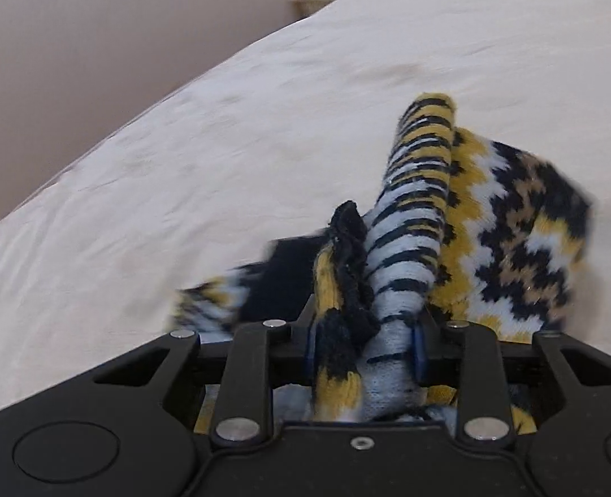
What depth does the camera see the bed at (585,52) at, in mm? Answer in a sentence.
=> It's 385 mm away.
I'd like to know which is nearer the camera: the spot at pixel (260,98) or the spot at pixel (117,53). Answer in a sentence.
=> The spot at pixel (260,98) is the nearer one.
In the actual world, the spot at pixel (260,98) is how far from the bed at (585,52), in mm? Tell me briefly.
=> Just about 426 mm.
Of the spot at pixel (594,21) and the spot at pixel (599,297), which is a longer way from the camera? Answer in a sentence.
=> The farther one is the spot at pixel (594,21).
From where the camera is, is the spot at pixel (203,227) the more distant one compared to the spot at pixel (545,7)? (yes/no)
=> No.
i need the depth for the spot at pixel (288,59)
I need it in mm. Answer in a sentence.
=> That's 598 mm.
